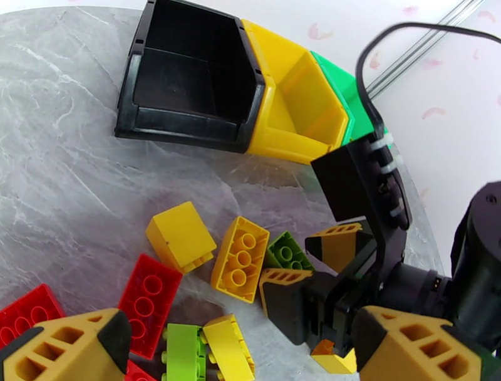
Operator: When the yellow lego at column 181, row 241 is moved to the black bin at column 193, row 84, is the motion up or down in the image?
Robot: Up.
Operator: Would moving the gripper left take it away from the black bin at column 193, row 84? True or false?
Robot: False.
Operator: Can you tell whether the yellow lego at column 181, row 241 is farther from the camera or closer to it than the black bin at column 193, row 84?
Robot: Closer.
